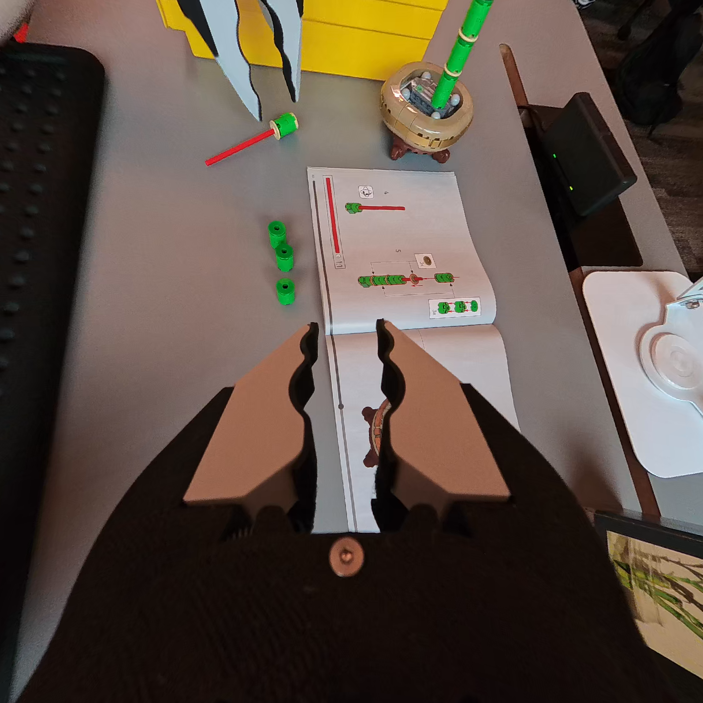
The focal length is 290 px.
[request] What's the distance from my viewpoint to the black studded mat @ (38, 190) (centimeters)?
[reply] Roughly 24.5 centimeters from the viewpoint.
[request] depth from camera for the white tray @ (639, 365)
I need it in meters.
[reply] Roughly 0.322 meters.
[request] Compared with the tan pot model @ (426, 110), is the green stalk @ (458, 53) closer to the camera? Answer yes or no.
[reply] yes
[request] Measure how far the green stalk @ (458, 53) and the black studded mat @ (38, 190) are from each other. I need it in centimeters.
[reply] I'd say 37.8 centimeters.
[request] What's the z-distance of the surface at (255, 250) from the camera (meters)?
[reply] Around 0.288 meters.
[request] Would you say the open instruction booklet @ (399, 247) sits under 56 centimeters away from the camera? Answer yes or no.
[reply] yes
